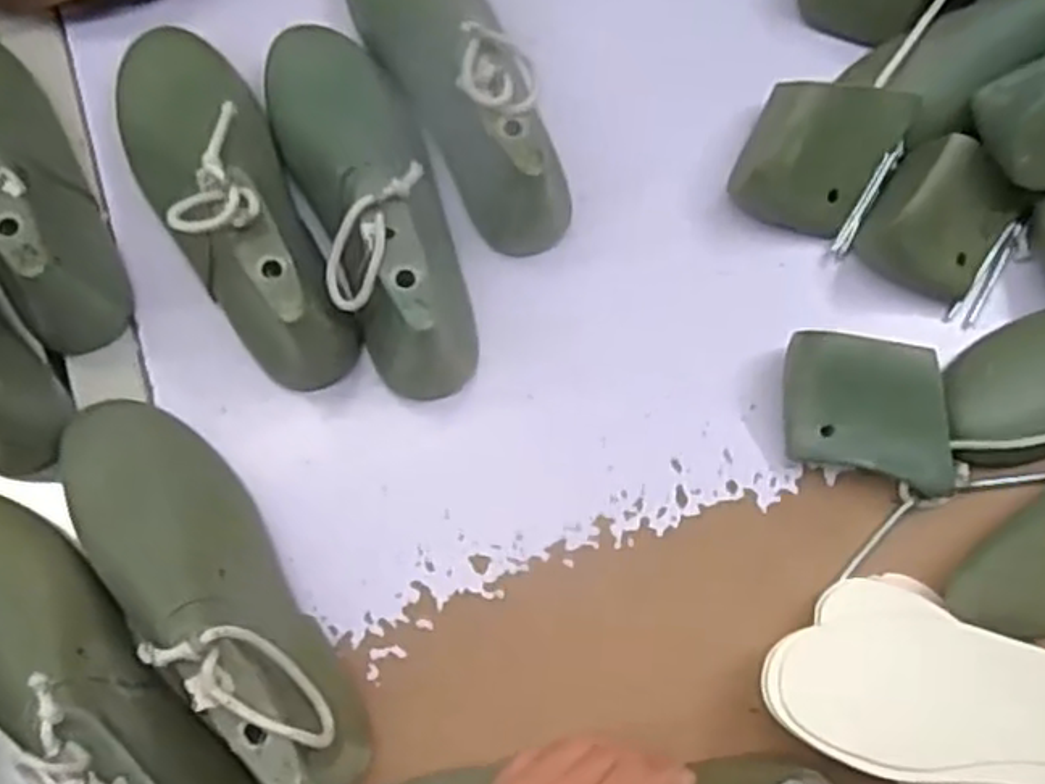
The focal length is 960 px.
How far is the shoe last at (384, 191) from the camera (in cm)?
57.2
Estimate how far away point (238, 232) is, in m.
0.517
